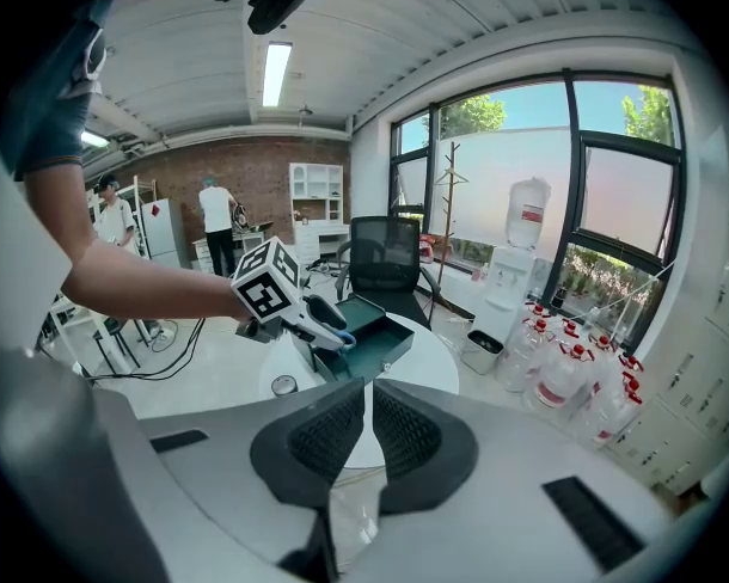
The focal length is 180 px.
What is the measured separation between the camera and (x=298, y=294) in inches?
9.20

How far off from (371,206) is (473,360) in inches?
127.02

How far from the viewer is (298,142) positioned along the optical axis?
2952 mm

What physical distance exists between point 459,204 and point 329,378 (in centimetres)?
256.1

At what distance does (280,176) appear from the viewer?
3114 mm

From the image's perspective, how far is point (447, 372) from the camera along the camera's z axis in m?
0.419

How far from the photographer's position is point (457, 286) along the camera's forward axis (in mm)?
2002

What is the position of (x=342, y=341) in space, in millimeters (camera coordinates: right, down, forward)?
(-38, 86, 306)

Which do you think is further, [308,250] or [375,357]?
[308,250]

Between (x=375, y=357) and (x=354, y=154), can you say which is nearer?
(x=375, y=357)

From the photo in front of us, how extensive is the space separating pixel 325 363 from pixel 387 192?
3.498 metres

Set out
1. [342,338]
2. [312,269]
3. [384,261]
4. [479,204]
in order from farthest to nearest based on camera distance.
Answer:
[312,269], [479,204], [384,261], [342,338]

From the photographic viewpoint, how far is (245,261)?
0.221 meters

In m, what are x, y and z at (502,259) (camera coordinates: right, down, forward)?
(1.051, -0.237, 1.155)

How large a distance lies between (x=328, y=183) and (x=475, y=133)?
284.6 cm

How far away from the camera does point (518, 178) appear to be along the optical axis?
4.414 feet

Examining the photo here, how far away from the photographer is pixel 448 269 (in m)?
2.274
